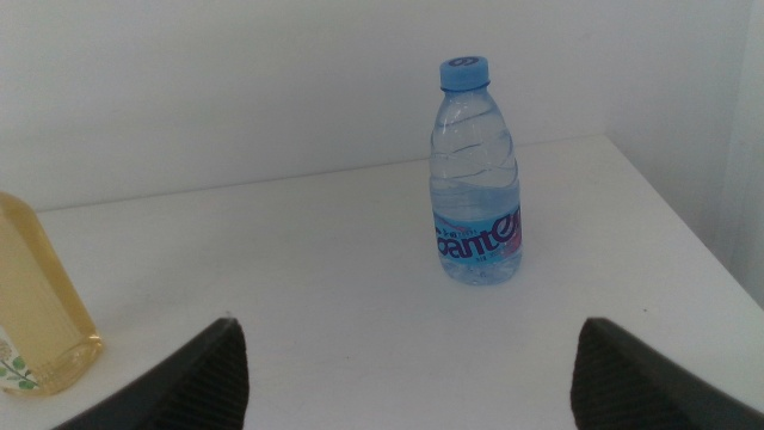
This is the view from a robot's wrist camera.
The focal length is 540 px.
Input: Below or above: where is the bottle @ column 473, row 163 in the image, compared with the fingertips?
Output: Above.
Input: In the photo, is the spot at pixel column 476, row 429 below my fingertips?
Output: Yes.
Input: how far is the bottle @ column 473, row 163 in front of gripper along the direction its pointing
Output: 25.8 centimetres.
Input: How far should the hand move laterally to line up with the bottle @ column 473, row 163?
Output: 5.6 centimetres to the right.
